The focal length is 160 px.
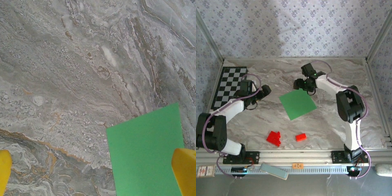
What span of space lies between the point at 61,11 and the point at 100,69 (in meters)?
0.082

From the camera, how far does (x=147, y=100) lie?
0.268 metres

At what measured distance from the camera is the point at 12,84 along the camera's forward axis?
142 millimetres

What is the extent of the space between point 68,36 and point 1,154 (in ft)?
0.464

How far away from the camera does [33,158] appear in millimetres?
149

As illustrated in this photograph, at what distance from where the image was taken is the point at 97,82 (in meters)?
0.204

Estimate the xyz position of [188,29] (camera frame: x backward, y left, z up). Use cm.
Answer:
(-38.1, -20.8, 15.9)

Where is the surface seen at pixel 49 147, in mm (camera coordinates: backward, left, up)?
(-160, 49, -51)

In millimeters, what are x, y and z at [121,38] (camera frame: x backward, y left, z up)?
(-236, -34, 87)

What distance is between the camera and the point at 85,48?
0.196 m

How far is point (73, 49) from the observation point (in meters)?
0.185

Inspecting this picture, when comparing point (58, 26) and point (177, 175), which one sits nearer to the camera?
point (177, 175)

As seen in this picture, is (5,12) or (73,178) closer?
(5,12)

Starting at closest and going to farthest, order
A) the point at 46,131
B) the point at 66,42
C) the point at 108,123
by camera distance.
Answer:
the point at 46,131, the point at 66,42, the point at 108,123

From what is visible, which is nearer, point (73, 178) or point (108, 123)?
point (73, 178)

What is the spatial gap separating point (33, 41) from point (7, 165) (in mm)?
118

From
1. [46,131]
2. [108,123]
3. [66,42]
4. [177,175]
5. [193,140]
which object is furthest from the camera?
[193,140]

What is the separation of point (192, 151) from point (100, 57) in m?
0.154

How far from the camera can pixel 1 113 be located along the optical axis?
0.134 meters

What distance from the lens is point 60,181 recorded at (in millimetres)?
165

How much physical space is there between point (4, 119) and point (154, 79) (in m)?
0.239

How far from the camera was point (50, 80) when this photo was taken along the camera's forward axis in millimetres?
165

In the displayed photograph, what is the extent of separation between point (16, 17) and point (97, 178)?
0.197 m
